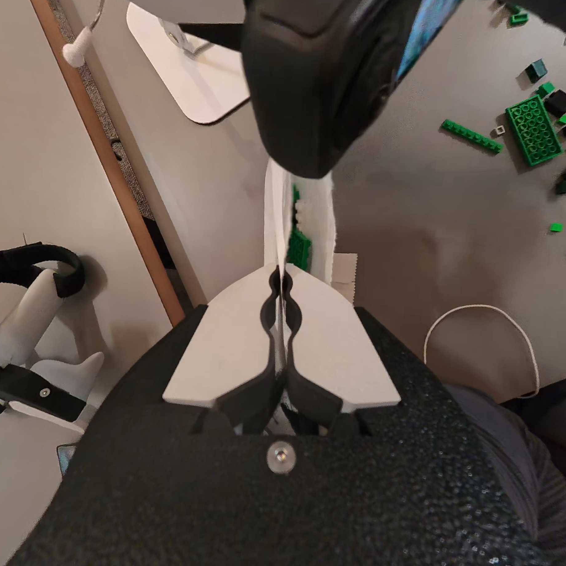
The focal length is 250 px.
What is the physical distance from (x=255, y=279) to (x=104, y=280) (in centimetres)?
20.2

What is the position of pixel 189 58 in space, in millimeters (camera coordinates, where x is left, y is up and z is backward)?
(104, 249, -276)

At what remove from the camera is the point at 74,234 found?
0.24 meters

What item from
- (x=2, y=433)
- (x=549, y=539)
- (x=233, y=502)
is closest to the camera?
(x=233, y=502)

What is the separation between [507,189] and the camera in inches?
10.43

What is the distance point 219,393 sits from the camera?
6.5 centimetres

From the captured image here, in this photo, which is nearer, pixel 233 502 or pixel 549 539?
pixel 233 502

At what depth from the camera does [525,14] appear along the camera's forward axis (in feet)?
0.85

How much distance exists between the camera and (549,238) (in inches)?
10.37

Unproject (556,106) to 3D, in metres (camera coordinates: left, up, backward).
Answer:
(-0.271, 0.175, -0.254)

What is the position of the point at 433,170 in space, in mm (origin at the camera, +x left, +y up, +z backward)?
(-159, 120, -269)

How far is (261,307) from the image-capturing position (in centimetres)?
9.5

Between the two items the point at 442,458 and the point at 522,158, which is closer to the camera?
the point at 442,458

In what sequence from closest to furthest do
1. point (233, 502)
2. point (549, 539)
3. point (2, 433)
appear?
point (233, 502), point (549, 539), point (2, 433)

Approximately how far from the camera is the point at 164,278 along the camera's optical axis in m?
0.26

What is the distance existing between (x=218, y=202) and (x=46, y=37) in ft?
0.72

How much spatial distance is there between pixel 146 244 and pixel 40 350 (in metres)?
0.15

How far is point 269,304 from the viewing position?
98 millimetres

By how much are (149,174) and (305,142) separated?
0.29m

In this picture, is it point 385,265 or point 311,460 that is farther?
point 385,265

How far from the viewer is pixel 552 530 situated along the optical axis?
0.18 metres

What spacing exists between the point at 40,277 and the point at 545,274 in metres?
0.48

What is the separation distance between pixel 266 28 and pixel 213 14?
0.355 ft
